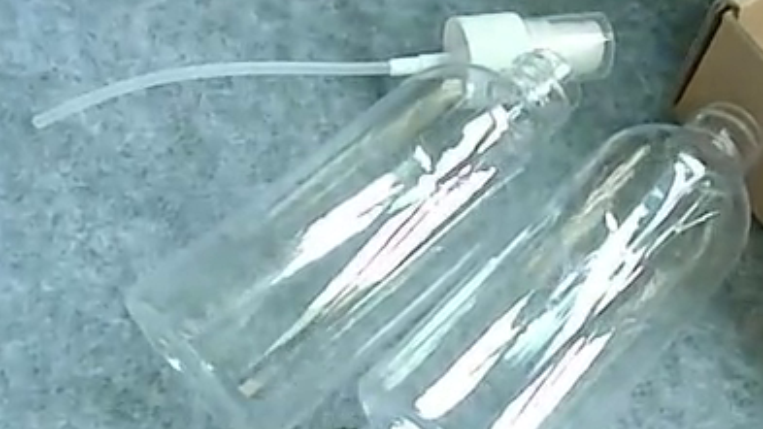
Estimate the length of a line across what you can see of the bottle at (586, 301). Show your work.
Real size ≈ 4.3 cm
Edges: (517, 237), (652, 361)
Size in pixels = sqrt((652 - 517)^2 + (361 - 237)^2) = 183 px
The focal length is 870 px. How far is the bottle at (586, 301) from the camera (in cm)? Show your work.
Depth = focal length * real size / size in pixels = 870 * 4.3 / 183 = 20.4 cm
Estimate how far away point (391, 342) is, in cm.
20.1
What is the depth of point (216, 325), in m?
0.20
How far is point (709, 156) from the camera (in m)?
0.20
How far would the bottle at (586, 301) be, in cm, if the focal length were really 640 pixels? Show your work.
Depth = focal length * real size / size in pixels = 640 * 4.3 / 183 = 15.0 cm
